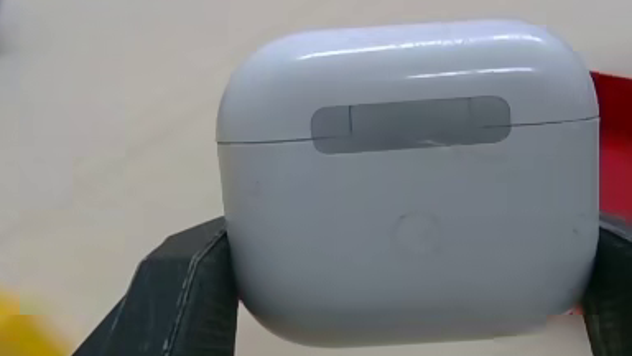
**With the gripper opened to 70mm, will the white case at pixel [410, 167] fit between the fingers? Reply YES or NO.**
YES.

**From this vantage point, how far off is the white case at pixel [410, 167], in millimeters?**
85

